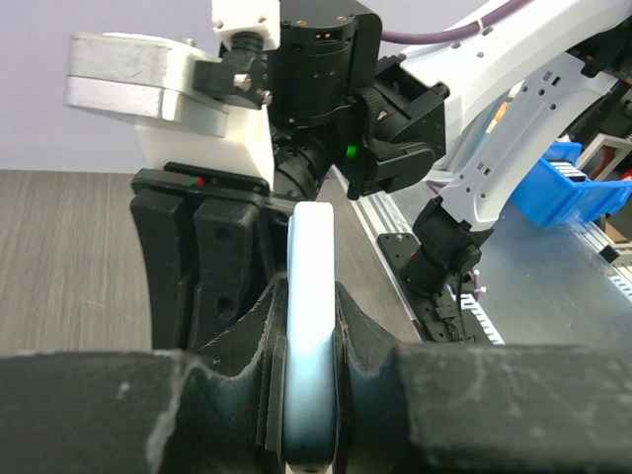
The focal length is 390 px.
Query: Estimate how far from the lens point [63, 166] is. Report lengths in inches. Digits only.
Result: 22.2
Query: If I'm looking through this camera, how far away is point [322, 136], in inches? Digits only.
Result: 9.4
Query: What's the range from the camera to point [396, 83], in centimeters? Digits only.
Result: 27.0
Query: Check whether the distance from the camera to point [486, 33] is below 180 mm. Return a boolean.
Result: false
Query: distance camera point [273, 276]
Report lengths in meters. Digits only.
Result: 0.175
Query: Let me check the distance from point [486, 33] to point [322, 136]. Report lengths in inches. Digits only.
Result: 5.7
